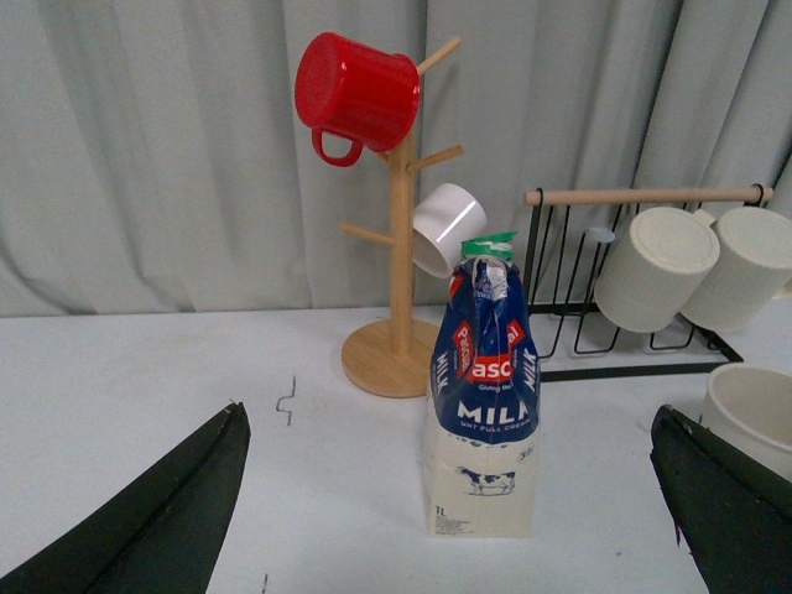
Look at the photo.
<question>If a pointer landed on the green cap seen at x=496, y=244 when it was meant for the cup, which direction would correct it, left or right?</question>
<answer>left</answer>
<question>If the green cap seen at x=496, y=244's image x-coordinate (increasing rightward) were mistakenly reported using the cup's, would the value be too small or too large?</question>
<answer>too small</answer>
